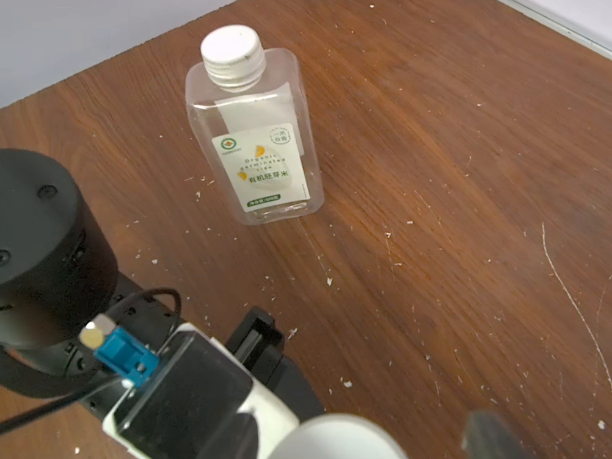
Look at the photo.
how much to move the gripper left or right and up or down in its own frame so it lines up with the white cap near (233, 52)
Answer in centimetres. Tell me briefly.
It's 7.5 centimetres to the left and 5.0 centimetres up.
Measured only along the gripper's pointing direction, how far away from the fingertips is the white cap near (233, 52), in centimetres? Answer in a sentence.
To be level with the white cap near (233, 52), the gripper must still advance 21.8 centimetres.
